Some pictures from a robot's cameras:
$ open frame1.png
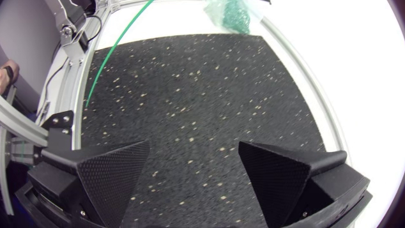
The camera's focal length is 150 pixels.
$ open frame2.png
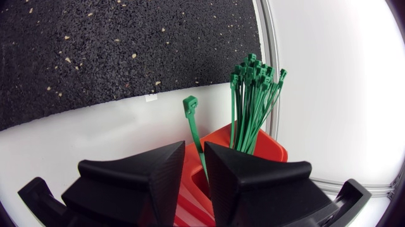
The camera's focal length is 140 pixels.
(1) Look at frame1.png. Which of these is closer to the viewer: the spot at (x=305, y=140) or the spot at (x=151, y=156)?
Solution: spot at (x=151, y=156)
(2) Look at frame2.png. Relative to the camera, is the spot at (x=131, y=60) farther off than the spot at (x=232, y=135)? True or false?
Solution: False.
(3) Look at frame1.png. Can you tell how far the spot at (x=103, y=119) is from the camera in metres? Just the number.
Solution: 0.250
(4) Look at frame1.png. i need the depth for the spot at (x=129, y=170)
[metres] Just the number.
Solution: 0.073
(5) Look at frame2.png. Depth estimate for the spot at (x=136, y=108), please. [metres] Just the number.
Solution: 0.141
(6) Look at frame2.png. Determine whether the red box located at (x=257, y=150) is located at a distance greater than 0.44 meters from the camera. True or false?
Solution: False.
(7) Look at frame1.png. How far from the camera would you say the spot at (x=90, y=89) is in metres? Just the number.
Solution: 0.271
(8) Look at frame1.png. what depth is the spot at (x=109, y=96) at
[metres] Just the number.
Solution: 0.274
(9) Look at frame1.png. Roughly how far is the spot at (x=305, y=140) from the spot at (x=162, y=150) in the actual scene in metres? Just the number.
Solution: 0.333
